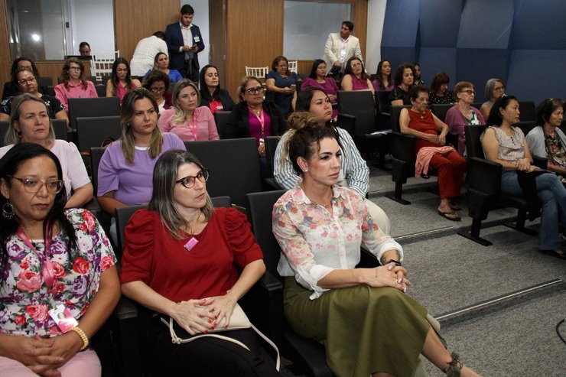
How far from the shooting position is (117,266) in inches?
79.4

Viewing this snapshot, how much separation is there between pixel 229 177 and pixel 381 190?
226 cm

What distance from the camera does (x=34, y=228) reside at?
178 cm

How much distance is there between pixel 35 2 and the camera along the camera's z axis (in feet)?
31.2

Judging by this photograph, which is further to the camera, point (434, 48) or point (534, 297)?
point (434, 48)

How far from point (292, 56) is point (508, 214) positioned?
7.19m

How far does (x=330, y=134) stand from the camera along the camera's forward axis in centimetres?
224

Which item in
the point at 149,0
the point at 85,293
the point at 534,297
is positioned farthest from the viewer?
the point at 149,0

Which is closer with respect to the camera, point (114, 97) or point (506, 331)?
point (506, 331)

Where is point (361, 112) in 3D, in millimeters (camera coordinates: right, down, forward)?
(879, -857, 5805)

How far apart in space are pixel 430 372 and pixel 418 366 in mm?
563

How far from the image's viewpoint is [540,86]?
6484 millimetres

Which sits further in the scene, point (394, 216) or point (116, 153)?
point (394, 216)

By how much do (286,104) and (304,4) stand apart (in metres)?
4.55

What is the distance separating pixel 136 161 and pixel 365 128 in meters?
3.47

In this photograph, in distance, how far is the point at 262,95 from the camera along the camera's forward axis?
4230 mm

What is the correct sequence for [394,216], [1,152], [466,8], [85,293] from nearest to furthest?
[85,293] < [1,152] < [394,216] < [466,8]

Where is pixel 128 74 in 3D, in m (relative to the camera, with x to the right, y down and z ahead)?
(-1.74, -1.28, 5.80)

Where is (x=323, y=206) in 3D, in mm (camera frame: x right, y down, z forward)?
(171, 75, 2207)

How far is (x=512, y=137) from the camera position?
404 cm

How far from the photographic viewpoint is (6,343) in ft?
5.36

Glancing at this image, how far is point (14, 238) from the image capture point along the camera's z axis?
173 centimetres

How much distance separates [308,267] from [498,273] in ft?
6.35
